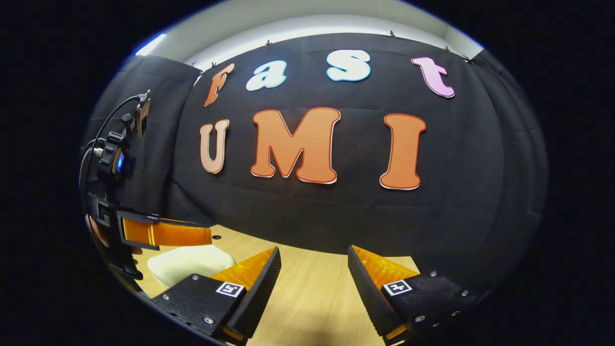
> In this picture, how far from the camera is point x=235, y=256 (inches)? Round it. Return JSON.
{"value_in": 21}
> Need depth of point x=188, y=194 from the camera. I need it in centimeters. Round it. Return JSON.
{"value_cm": 82}
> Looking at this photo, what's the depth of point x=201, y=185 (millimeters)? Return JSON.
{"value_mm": 782}
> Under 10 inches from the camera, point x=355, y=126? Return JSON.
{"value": false}
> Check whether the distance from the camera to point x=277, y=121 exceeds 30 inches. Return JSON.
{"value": false}
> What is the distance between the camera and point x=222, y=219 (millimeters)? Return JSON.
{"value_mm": 770}
